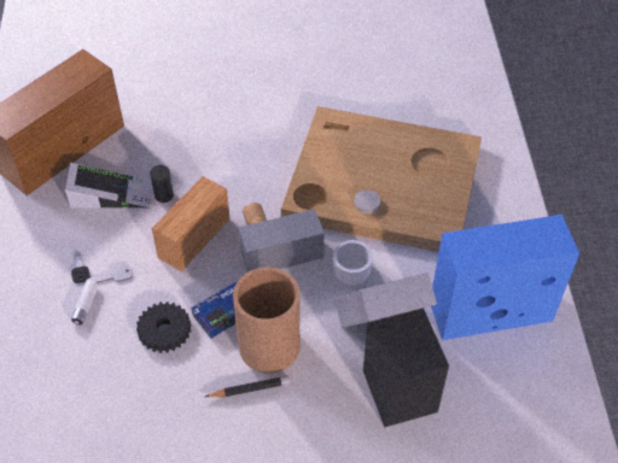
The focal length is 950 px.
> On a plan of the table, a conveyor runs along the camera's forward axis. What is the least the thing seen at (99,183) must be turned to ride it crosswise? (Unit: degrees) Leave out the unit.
1
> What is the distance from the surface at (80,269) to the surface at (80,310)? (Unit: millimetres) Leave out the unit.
64
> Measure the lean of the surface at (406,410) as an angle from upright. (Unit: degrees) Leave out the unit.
0
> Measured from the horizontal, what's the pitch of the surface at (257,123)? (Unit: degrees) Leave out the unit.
0
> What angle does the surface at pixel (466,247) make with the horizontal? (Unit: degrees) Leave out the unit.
0
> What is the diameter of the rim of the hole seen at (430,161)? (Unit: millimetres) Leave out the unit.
46
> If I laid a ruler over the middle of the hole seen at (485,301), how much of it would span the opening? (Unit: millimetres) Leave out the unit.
21
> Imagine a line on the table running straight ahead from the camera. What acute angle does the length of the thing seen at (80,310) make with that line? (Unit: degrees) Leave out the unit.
11
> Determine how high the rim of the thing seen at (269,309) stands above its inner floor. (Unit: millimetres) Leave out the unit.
93
